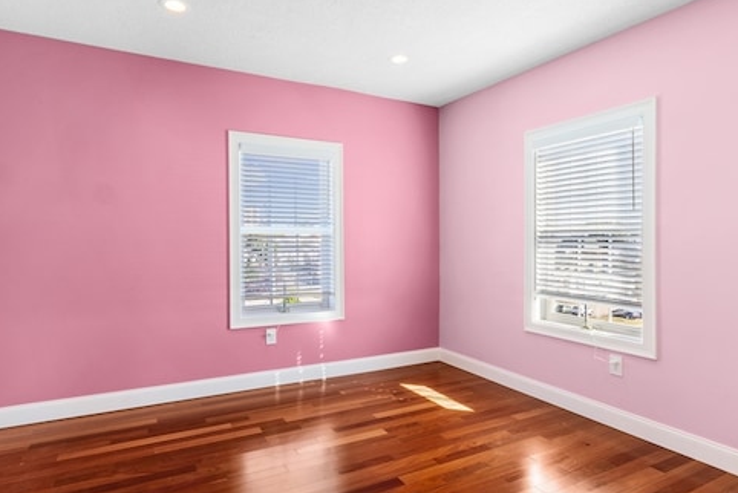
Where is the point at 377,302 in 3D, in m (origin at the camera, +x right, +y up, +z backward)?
(0.08, -0.57, -4.46)

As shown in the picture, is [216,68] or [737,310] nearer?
[737,310]

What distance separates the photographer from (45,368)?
3111 mm

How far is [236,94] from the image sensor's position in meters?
3.81

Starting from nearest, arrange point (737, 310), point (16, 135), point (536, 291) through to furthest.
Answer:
point (737, 310) < point (16, 135) < point (536, 291)

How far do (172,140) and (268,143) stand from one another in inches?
30.5

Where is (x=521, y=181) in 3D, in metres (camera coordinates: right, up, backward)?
(1.29, 0.54, -3.87)

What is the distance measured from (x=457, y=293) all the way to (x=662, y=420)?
6.94 feet

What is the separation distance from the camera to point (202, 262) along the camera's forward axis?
3.66 m

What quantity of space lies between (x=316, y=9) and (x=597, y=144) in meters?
2.14

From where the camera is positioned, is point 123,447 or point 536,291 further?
point 536,291

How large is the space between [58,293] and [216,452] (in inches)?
65.7

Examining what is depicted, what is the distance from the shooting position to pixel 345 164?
430cm

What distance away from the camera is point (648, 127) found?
2.91 metres

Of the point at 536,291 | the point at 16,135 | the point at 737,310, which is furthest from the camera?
the point at 536,291

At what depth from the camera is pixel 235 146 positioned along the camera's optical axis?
3.79 m

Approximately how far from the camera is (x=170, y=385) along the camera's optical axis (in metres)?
3.50

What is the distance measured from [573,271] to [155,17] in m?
3.39

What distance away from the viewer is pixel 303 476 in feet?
7.71

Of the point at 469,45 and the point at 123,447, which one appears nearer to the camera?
the point at 123,447

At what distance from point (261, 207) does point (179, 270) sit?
33.8 inches

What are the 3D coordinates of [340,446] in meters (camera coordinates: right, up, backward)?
(-0.18, -1.25, -2.73)

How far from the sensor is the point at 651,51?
293cm
